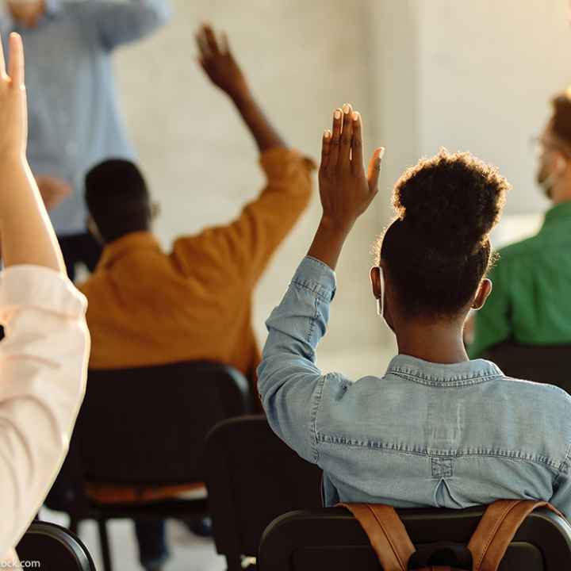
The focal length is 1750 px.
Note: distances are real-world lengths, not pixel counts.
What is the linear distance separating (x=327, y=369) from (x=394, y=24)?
171cm

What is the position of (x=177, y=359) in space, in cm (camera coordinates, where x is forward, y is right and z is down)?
(384, -24, 16)

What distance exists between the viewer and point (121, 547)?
17.6 feet

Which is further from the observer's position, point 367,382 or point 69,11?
point 69,11

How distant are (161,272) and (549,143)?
1.26 m

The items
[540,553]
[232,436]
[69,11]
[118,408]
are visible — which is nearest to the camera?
[540,553]

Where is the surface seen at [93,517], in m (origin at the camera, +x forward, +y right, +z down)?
(3.90, -0.43, 0.52)

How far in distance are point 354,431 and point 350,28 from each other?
616 cm

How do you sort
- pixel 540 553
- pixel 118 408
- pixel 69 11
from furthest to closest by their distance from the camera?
pixel 69 11, pixel 118 408, pixel 540 553

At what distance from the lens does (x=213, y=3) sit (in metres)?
7.67

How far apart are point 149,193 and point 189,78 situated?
353cm

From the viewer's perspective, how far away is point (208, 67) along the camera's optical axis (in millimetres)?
4109

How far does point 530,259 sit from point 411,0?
351 cm

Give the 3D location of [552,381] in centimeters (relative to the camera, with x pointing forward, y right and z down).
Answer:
(351, 53, 19)

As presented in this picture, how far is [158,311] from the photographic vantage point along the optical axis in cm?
378

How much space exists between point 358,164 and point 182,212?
5.69m

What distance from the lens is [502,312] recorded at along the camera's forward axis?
412 cm

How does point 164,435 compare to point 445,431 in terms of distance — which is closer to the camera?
point 445,431

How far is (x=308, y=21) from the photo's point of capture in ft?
25.7

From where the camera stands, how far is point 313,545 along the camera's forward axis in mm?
1831

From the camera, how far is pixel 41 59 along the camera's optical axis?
19.1 ft

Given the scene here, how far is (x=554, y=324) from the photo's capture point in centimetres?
402

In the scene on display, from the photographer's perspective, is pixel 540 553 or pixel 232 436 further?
pixel 232 436
